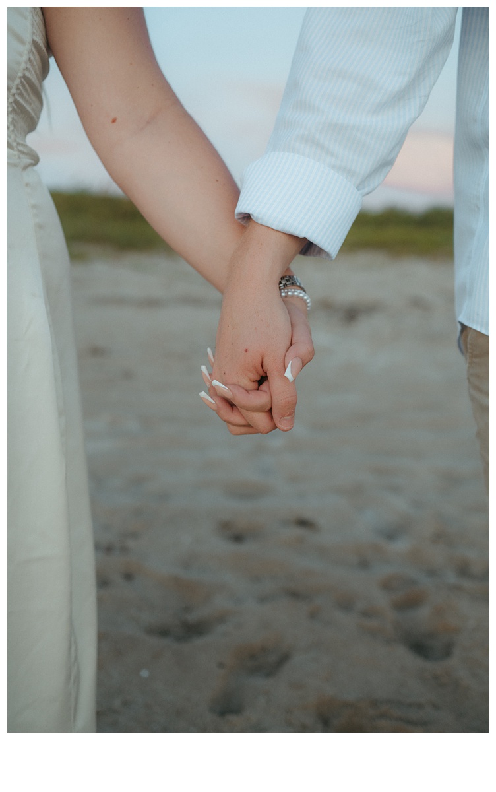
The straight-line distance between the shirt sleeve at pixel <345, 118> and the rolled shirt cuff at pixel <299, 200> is four inches.
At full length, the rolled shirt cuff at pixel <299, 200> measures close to five inches.
